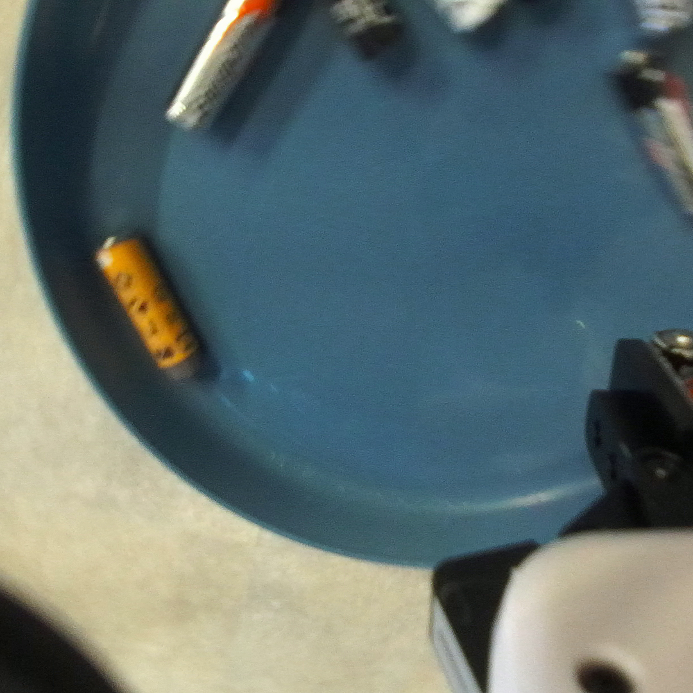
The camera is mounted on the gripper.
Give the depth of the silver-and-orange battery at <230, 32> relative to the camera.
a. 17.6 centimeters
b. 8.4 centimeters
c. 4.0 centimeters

a

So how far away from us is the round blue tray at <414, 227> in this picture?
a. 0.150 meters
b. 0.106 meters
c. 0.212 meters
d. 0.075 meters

c

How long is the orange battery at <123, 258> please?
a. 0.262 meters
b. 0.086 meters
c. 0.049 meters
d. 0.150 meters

c

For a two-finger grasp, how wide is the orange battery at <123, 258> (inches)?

0.6 inches

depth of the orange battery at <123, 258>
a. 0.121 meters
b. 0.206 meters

b

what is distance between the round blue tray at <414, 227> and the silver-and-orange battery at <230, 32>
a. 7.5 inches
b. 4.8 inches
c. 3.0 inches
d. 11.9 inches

c

